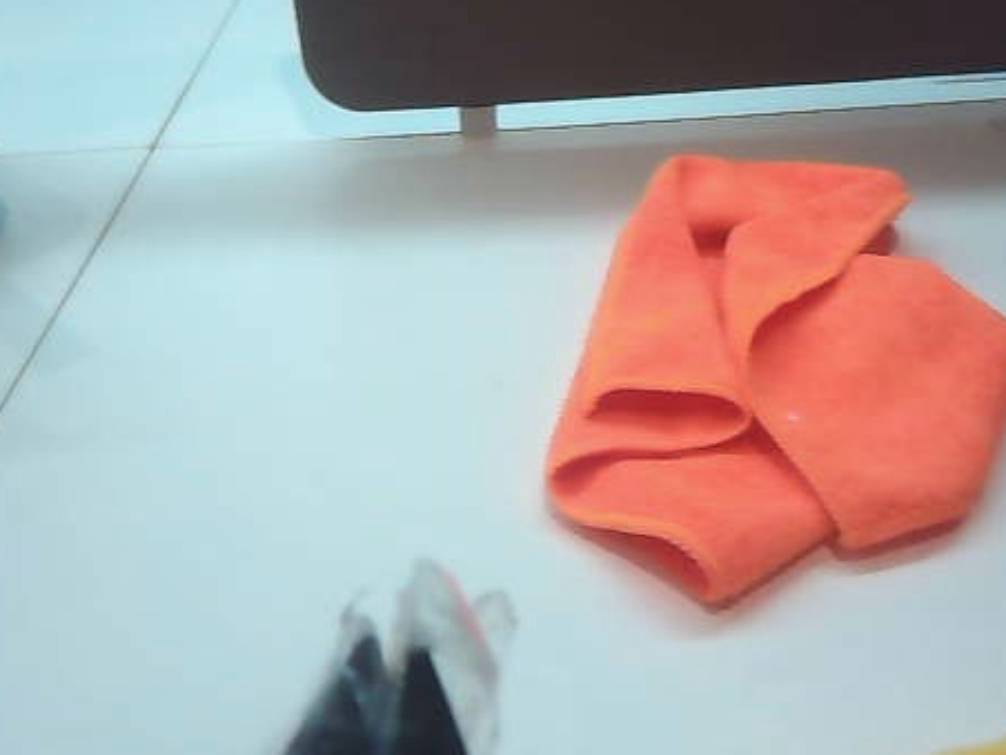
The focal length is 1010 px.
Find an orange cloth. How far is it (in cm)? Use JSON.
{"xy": [791, 390], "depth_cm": 36.0}
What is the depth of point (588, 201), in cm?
53.3
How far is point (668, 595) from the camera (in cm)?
29.9
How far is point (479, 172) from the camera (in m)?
0.574
